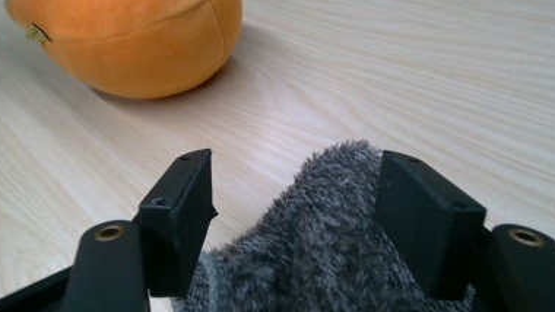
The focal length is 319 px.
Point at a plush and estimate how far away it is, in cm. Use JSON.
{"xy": [136, 23], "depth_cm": 17.0}
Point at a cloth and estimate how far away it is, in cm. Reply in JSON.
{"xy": [320, 253], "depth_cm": 10.6}
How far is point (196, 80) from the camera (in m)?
0.213
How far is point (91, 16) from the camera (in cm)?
17.0
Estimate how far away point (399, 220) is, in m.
0.087
